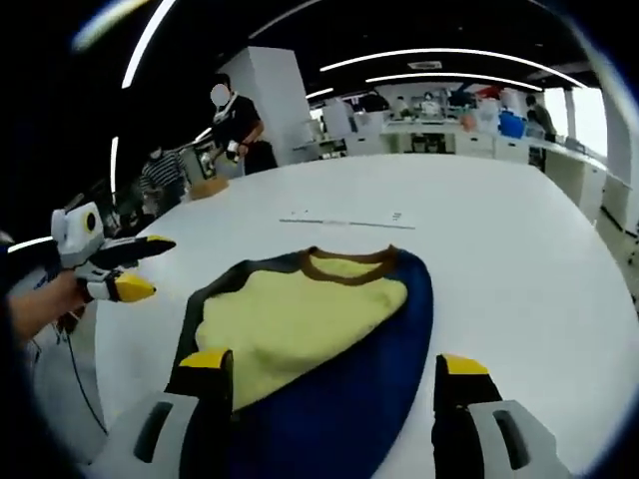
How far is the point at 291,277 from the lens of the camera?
0.27m

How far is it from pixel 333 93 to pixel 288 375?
651.5cm

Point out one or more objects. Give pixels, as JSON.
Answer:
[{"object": "blue bin", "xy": [512, 124]}]

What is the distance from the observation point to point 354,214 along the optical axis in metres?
0.41

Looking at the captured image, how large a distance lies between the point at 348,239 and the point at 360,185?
27.5 centimetres

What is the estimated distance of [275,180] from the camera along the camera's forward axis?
0.90m

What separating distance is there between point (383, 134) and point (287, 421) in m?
2.37

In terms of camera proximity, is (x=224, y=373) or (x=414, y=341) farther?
(x=414, y=341)

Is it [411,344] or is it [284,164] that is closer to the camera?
[411,344]

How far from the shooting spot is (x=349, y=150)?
2.11 meters

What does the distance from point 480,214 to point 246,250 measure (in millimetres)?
453

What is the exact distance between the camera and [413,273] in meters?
0.21

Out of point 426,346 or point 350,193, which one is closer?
point 426,346

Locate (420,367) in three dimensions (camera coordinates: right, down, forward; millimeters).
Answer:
(74, 90, 143)

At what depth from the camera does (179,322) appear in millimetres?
260

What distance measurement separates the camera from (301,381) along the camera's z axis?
153 mm

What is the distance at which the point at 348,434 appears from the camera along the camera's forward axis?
0.11m

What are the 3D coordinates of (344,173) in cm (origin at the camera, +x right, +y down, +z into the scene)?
(5.2, -28.8, 69.0)
